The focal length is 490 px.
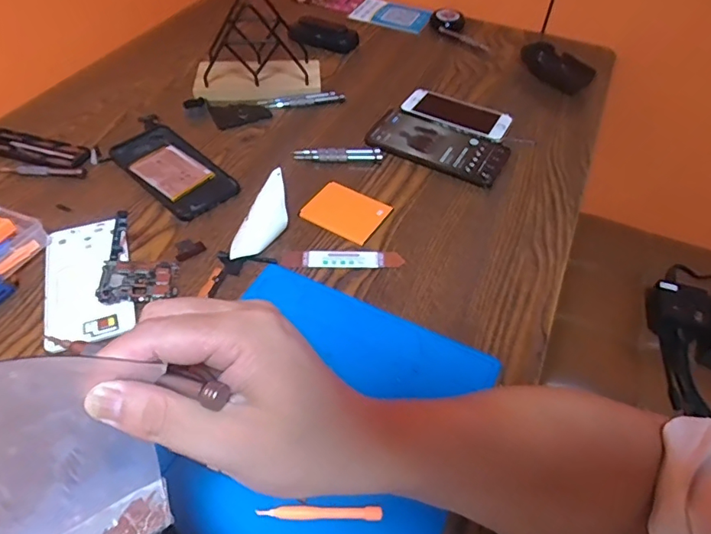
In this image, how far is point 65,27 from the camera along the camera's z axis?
1.197 metres

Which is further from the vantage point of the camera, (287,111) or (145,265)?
(287,111)

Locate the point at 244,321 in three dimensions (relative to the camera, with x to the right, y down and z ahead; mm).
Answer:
(-49, 24, 217)

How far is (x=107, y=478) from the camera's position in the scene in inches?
8.29

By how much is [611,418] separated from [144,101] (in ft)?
2.146

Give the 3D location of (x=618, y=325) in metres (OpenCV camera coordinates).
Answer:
(0.431, 0.096, 0.809)

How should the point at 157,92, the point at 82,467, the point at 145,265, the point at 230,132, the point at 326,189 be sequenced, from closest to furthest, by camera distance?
the point at 82,467 → the point at 145,265 → the point at 326,189 → the point at 230,132 → the point at 157,92

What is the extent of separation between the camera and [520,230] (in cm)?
52.1

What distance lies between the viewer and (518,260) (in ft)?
1.608

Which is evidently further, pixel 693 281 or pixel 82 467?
pixel 693 281

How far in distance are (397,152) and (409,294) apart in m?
0.210

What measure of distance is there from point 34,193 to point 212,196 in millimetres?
191

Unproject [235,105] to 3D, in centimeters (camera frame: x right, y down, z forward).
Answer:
(-16.0, -21.5, 66.2)

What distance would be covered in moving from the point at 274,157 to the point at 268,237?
134 mm

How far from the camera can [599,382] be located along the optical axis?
778mm

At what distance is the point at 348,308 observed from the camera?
17.49 inches

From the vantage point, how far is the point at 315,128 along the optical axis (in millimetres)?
633

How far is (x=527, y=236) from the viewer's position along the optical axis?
20.22 inches

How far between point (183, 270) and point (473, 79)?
0.508 m

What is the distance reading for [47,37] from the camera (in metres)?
1.198

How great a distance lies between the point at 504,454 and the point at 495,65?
64.2 cm

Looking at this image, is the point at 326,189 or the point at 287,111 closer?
the point at 326,189

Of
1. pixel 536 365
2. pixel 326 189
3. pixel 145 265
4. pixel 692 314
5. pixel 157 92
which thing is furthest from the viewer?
pixel 692 314
